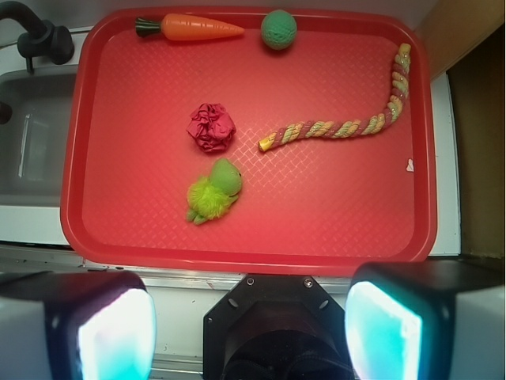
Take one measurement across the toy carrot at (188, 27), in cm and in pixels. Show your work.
True size ~ 13.1 cm
Edge pixels: (135, 24), (243, 31)
Size in the image = sqrt((243 - 135)**2 + (31 - 24)**2) = 108 px
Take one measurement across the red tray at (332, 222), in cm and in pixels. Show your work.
True size ~ 40.9 cm
Edge pixels: (70, 133), (433, 147)
Size in the image = sqrt((433 - 70)**2 + (147 - 133)**2) = 363 px
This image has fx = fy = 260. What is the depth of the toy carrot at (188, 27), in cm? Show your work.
Distance from the camera = focal length * true size / size in the image = 260 * 13.1 / 108 = 31.5 cm
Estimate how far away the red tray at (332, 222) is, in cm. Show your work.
Distance from the camera = focal length * true size / size in the image = 260 * 40.9 / 363 = 29.3 cm
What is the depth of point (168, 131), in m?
0.299
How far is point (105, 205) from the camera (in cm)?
29.2
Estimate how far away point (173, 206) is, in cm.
29.0
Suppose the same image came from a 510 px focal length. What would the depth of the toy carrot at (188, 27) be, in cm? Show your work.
Distance from the camera = focal length * true size / size in the image = 510 * 13.1 / 108 = 61.9 cm
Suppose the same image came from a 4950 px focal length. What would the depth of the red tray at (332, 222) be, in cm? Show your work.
Distance from the camera = focal length * true size / size in the image = 4950 * 40.9 / 363 = 557.7 cm
